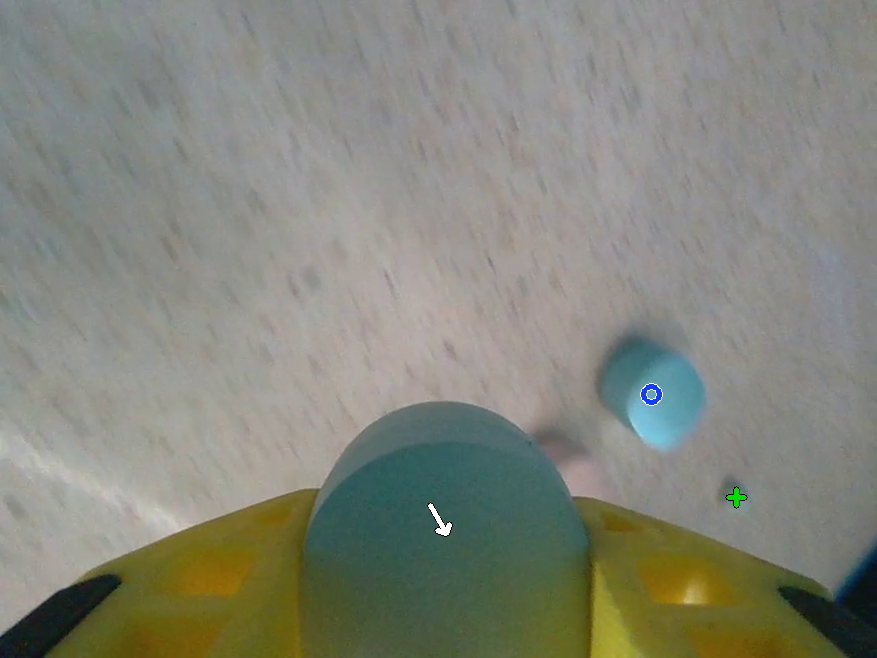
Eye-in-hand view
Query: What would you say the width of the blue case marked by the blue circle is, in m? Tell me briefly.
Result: Something like 0.041 m.
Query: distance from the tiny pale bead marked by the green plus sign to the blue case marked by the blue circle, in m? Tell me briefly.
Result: About 0.185 m, straight-line.
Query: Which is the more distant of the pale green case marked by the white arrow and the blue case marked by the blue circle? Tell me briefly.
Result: Farther: the blue case
